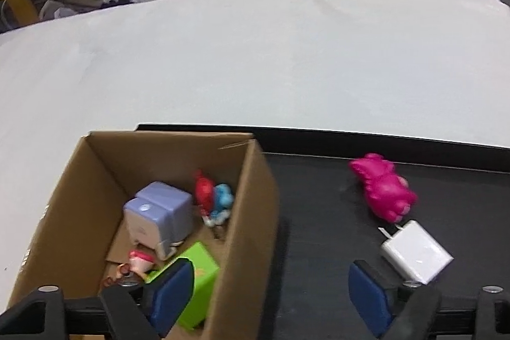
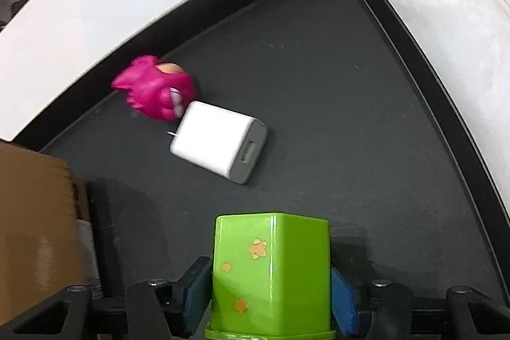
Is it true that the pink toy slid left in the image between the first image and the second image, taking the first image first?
Yes
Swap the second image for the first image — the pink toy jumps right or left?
Right
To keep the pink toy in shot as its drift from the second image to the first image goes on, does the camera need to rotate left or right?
Right
